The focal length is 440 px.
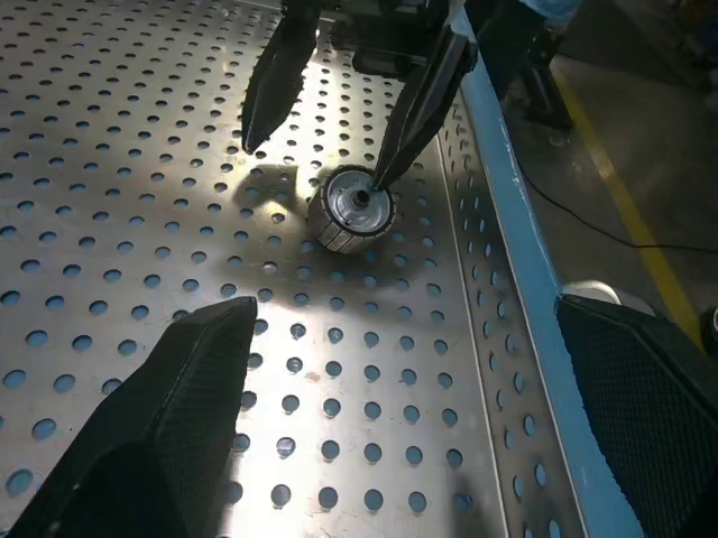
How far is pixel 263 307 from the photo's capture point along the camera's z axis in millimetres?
178

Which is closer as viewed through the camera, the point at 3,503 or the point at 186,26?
the point at 3,503

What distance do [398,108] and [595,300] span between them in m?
0.128

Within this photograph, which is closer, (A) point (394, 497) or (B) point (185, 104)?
(A) point (394, 497)

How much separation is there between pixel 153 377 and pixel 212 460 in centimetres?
1.9

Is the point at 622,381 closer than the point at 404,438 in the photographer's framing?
Yes

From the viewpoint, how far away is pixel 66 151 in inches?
8.19

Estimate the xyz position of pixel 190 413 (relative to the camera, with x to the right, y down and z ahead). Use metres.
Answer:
(-0.026, 0.022, 0.068)

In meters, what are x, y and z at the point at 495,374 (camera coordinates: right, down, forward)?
(0.052, 0.040, 0.169)

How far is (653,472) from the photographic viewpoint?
0.227ft

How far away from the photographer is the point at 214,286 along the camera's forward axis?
180 mm

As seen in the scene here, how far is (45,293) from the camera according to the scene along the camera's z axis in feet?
0.535

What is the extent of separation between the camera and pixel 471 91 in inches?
10.76

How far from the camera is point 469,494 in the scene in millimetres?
148

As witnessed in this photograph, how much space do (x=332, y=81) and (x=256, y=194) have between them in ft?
0.414

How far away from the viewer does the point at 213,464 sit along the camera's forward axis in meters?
0.076

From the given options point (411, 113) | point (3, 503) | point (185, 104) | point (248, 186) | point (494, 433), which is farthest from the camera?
point (185, 104)

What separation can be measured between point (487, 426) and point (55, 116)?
0.829ft

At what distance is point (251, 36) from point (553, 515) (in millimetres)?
332

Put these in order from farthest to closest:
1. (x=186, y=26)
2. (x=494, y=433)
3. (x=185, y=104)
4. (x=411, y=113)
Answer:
(x=186, y=26) > (x=185, y=104) > (x=411, y=113) > (x=494, y=433)

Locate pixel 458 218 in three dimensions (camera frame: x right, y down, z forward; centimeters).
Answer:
(5.1, -2.8, 22.9)

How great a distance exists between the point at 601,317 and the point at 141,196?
19.3 centimetres

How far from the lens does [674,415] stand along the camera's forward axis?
65 millimetres
